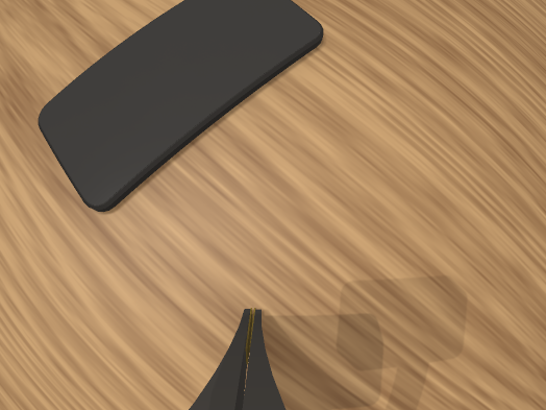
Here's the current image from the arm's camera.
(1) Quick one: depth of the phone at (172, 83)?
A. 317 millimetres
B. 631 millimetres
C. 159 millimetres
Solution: C
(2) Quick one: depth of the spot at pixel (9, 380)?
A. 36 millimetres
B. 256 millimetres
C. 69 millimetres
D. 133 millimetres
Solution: D
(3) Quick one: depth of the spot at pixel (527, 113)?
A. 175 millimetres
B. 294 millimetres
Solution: A
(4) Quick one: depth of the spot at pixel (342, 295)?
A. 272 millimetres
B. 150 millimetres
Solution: B
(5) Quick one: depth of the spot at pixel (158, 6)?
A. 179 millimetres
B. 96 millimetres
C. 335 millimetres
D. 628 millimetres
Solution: A
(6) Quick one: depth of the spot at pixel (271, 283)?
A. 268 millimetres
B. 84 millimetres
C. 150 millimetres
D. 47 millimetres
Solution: C
